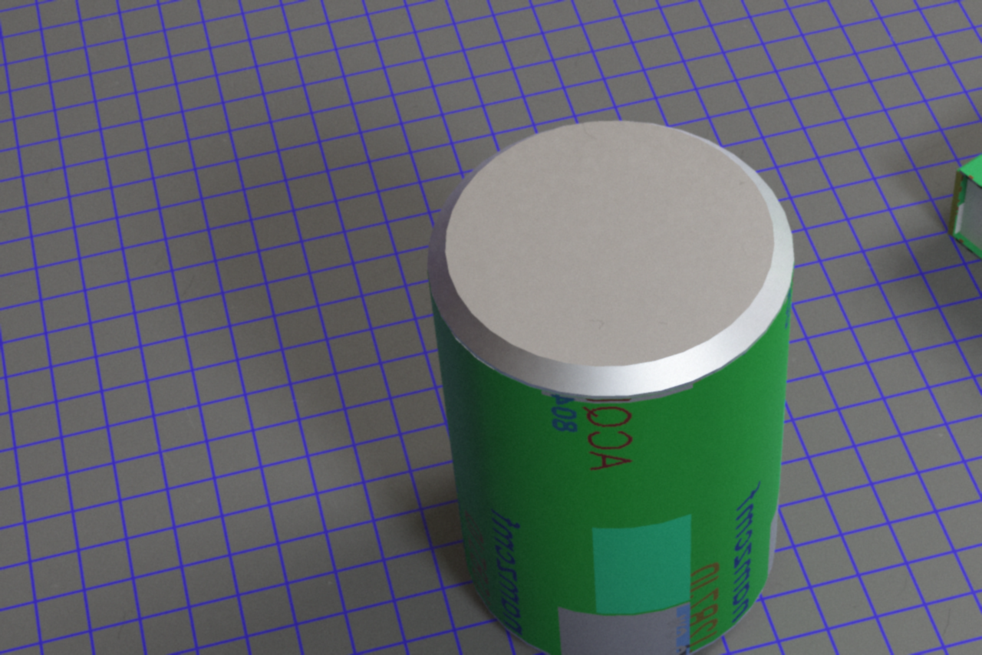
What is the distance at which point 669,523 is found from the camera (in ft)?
1.489

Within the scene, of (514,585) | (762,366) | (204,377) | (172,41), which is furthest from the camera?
(172,41)

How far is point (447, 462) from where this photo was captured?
54.2cm

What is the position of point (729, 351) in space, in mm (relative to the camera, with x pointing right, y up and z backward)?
(46, -5, -422)

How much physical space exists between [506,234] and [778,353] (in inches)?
2.35

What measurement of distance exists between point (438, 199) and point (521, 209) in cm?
15.5

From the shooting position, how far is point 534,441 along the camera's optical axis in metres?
0.435

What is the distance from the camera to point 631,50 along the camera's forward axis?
24.83 inches

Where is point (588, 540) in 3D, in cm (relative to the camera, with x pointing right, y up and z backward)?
(2.0, -4.5, -45.7)

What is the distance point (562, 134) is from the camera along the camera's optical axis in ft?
1.501

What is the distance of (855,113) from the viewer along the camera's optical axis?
60.9cm

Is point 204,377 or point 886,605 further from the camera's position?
point 204,377

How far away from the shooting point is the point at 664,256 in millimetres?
434

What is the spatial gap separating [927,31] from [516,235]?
233 mm

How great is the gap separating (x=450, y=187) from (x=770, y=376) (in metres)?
0.179

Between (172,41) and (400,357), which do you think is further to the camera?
(172,41)

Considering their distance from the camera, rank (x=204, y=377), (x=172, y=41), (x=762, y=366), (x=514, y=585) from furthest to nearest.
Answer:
(x=172, y=41) > (x=204, y=377) > (x=514, y=585) > (x=762, y=366)

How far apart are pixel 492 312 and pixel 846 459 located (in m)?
0.142

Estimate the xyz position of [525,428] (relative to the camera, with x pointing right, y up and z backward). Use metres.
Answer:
(0.007, -0.020, -0.434)

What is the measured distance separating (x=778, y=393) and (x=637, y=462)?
0.038 metres

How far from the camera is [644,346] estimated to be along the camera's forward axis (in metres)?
0.420

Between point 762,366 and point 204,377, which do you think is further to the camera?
point 204,377

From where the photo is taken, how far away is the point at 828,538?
52.0 cm
